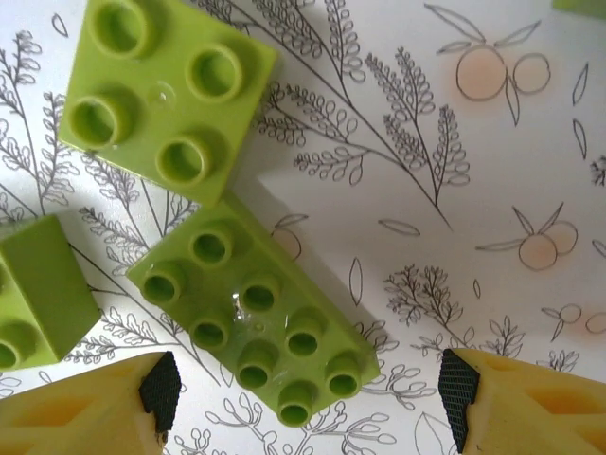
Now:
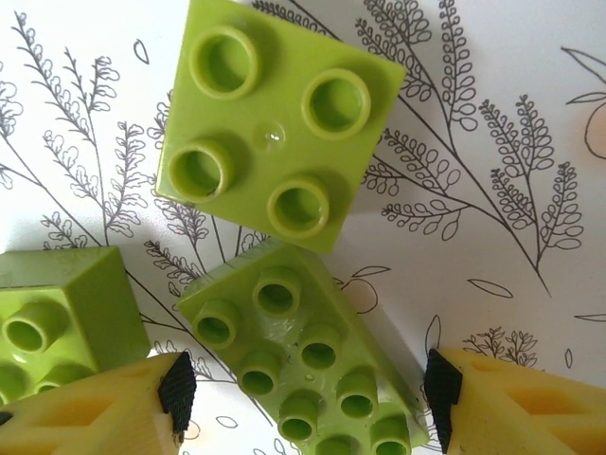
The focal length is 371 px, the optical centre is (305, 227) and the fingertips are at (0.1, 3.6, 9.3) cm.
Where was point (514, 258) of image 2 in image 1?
[415, 197]
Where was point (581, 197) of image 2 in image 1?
[463, 136]
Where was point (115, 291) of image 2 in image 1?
[58, 260]
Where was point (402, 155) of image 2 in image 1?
[305, 108]
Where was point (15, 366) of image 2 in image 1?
out of view
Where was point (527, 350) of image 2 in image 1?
[441, 284]
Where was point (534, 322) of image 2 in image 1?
[442, 257]
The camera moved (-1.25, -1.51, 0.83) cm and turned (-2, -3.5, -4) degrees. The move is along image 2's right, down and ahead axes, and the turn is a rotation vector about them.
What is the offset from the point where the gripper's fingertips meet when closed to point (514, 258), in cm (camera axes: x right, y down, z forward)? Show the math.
Same point in image 1: (415, 197)
Lens distortion: small
Corrected for the turn = (415, 197) rotated by (2, 3.5, 4) degrees = (443, 192)
Disparity in x = 443 − 514 = -71 px
Pixels from centre = 443 − 305 = 138 px
Depth = (focal length × move right − pixels from centre × move ahead) / disparity = (371 × (-1.25) − 138 × 0.83) / (-71) = (-463.75 − 114.54) / (-71) = -578.29 / (-71) = 8.1 cm
Right of the camera = (x − centre x) × depth / focal length = (514 − 305) × 8.1 / 371 = 4.6 cm
Down from the camera = (y − centre y) × depth / focal length = (258 − 227) × 8.1 / 371 = 0.7 cm
Offset = (right, down, depth) − fingertips = (4.6, 0.7, 8.1) − (0.1, 3.6, 9.3) = (4.5, -2.9, -1.2) cm
Between the fingers? no
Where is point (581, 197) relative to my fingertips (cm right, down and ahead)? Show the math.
Same point in image 1: (463, 136)
Lens distortion: small
Corrected for the turn = (463, 136) rotated by (2, 3.5, 4) degrees = (499, 132)
Disparity in x = 499 − 581 = -82 px
Pixels from centre = 499 − 305 = 194 px
Depth = (focal length × move right − pixels from centre × move ahead) / disparity = (371 × (-1.25) − 194 × 0.83) / (-82) = (-463.75 − 161.02) / (-82) = -624.77 / (-82) = 7.6 cm
Right of the camera = (x − centre x) × depth / focal length = (581 − 305) × 7.6 / 371 = 5.7 cm
Down from the camera = (y − centre y) × depth / focal length = (197 − 227) × 7.6 / 371 = -0.6 cm
Offset = (right, down, depth) − fingertips = (5.7, -0.6, 7.6) − (0.1, 3.6, 9.3) = (5.6, -4.2, -1.7) cm
Between the fingers? no
